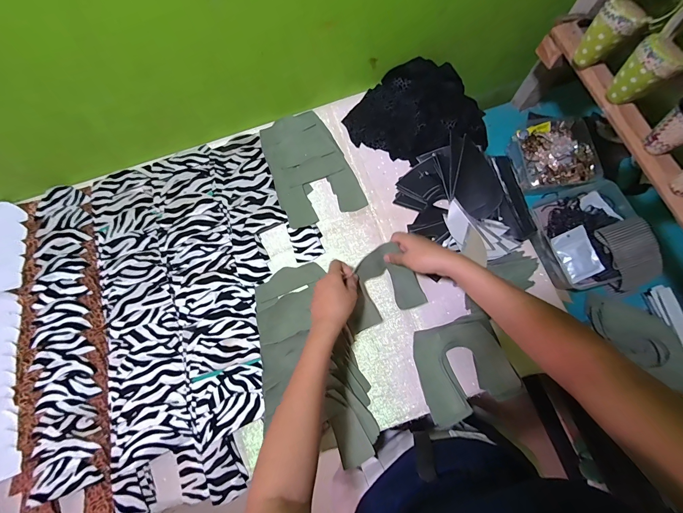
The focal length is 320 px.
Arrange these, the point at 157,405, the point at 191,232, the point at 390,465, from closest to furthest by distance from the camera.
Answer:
1. the point at 390,465
2. the point at 157,405
3. the point at 191,232

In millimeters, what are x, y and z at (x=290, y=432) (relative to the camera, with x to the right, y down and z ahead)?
(-54, 186, 337)

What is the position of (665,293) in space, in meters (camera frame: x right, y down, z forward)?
(0.647, 0.074, 0.635)

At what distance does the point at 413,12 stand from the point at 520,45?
11.33 inches

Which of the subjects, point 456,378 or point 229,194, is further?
point 229,194

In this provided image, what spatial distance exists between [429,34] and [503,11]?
15.6 centimetres

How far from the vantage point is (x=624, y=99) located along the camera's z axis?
0.492 meters

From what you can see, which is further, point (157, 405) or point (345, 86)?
point (345, 86)

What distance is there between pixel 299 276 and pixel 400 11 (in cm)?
47.9

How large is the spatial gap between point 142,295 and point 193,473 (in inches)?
12.01

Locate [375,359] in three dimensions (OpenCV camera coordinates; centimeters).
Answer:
(5.7, 17.4, 53.9)

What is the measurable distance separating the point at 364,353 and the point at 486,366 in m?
0.198

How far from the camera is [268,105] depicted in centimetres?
60.0

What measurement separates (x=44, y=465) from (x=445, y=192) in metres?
0.797

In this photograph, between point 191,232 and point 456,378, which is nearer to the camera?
point 456,378

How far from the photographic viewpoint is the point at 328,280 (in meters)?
0.468

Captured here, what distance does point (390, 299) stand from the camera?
0.561m

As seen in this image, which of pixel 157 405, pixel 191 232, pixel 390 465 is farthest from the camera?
pixel 191 232

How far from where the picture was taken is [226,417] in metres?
0.506

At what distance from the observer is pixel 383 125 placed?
2.058 ft

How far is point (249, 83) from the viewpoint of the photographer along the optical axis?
21.64 inches

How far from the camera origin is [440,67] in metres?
0.638

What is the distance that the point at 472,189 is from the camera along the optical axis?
54.5cm
